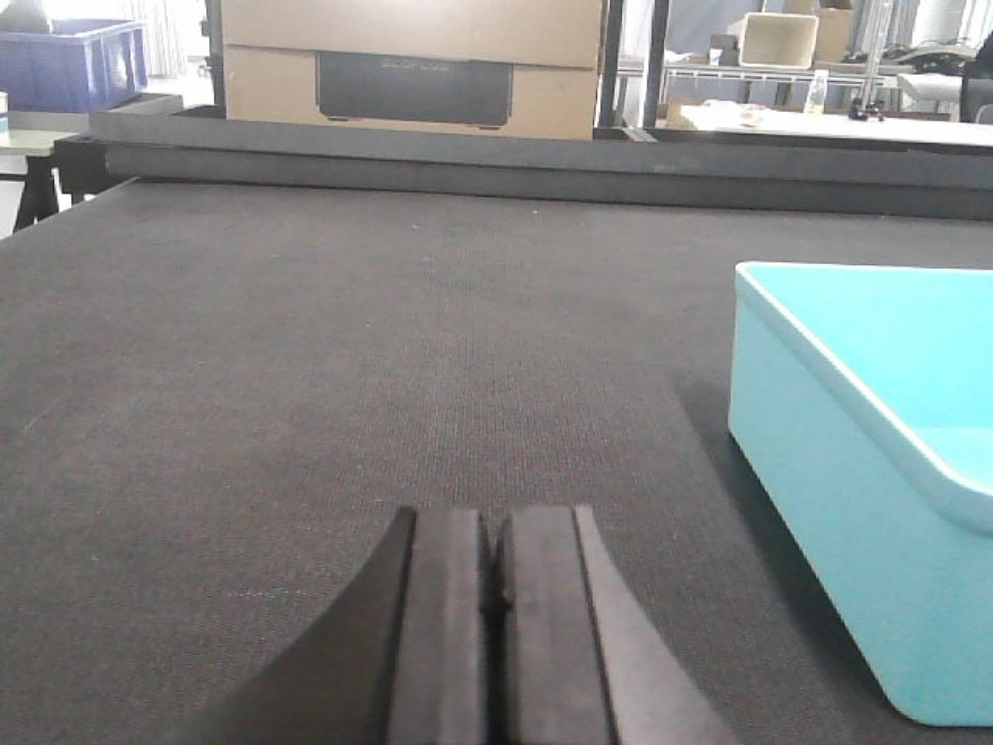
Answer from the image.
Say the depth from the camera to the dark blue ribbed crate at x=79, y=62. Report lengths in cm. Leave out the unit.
152.1
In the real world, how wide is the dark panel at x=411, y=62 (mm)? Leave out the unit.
73
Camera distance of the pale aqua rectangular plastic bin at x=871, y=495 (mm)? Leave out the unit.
295
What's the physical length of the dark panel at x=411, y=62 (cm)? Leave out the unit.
23.7
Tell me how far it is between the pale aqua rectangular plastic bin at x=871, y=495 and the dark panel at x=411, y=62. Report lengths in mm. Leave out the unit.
808
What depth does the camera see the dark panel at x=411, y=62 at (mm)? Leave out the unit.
967
